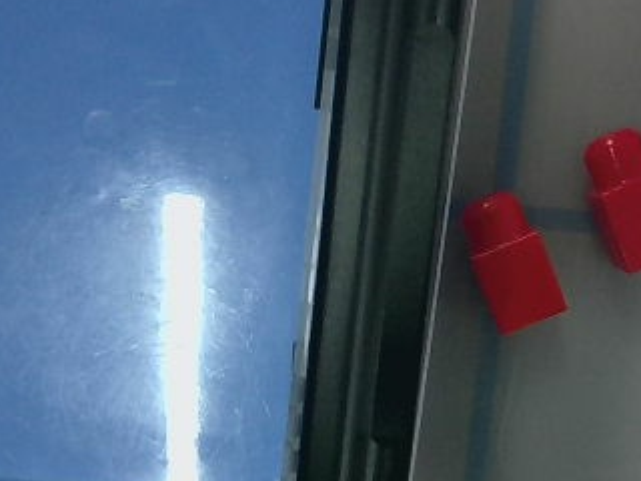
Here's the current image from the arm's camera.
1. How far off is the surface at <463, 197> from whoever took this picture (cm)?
Roughly 42.8 centimeters.
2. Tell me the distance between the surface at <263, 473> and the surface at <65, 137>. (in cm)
Estimated: 18.1 centimeters.
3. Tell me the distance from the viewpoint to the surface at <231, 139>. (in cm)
Roughly 43.4 centimeters from the viewpoint.
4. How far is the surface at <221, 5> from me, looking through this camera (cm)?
Somewhere near 42.8 centimeters.
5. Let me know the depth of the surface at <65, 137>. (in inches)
Looks like 17.3 inches.
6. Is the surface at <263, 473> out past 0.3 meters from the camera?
Yes.
